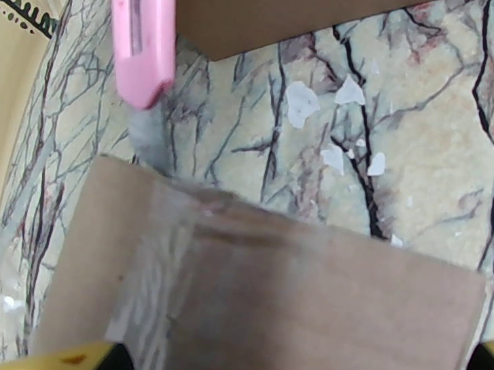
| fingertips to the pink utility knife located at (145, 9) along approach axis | 7.5 centimeters. |
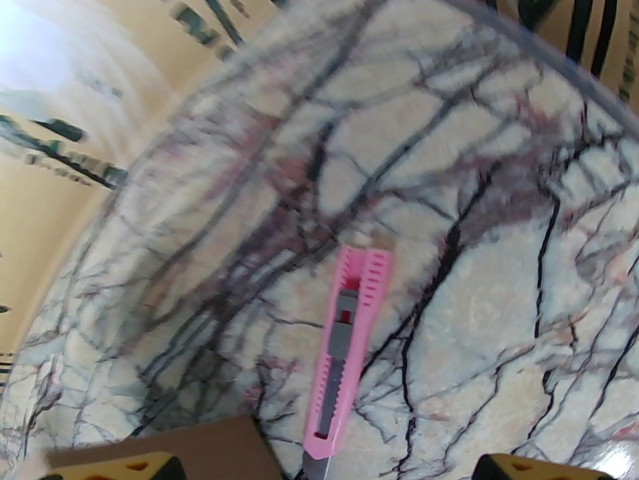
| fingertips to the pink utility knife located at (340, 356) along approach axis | 12.1 centimeters. |
